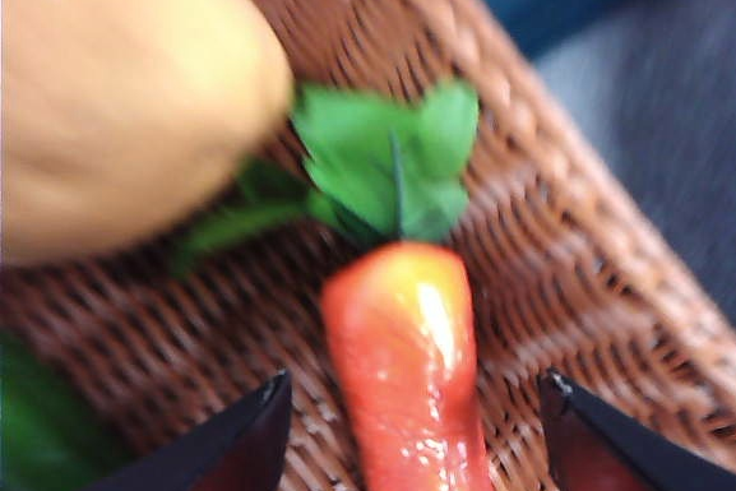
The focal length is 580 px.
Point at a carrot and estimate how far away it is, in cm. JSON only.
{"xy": [408, 402], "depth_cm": 11.3}
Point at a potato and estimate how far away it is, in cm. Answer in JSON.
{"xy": [129, 96], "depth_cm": 11.6}
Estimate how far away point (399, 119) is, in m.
0.144
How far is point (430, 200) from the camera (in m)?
0.152
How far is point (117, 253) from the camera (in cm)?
16.4
